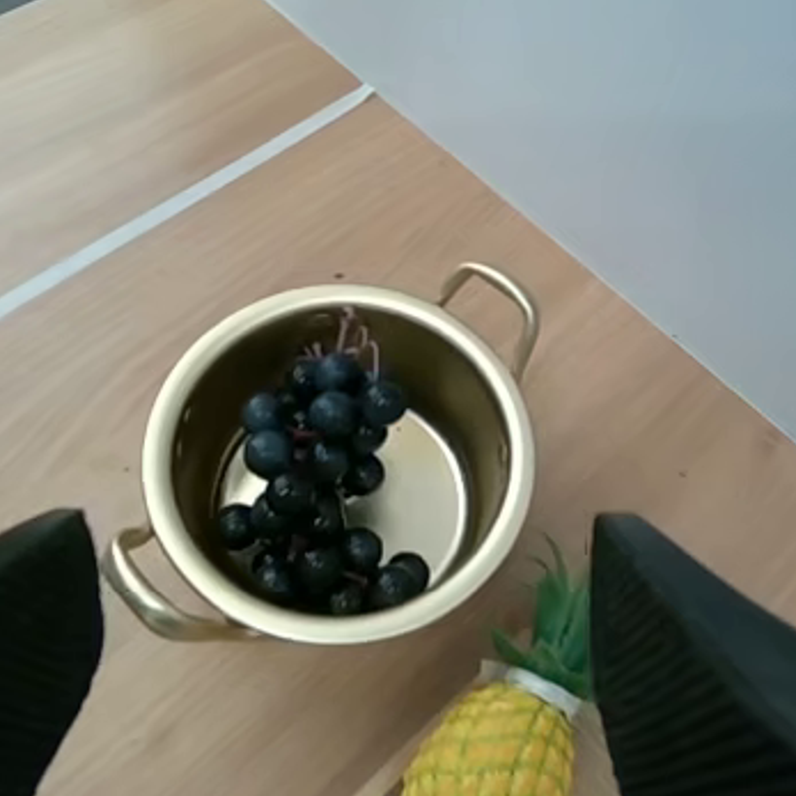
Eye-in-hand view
Which has the lower depth value, the pot located at column 457, row 457 or the pineapple located at column 489, row 781?
Answer:
The closer one is the pineapple.
How wide must the gripper open to fit around the pot located at column 457, row 457? Round it.
Answer:
Somewhere near 6 inches.
Checking: how far is the pot located at column 457, row 457 from the pineapple located at column 489, row 781? Round it.
Answer:
Straight line: 6 inches.
